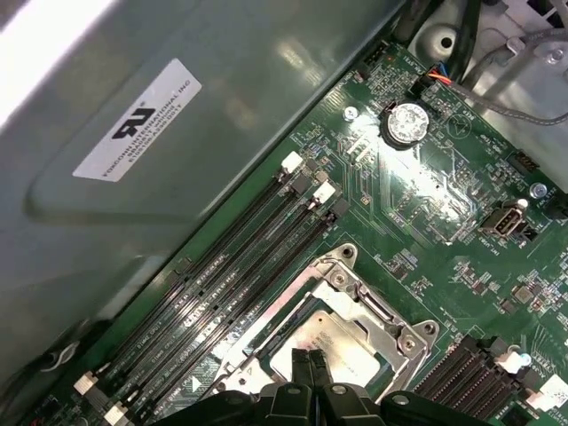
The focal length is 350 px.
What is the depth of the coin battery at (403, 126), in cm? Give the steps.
Real size ≈ 2.3 cm
Edge pixels: (380, 126), (428, 126)
Size in pixels = 428 - 380 = 48 px
Distance = focal length × real size / size in pixels = 350 × 2.3 / 48 = 16.8 cm
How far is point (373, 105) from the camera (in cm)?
17.8
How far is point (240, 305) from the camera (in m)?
0.177
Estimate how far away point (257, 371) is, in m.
0.172
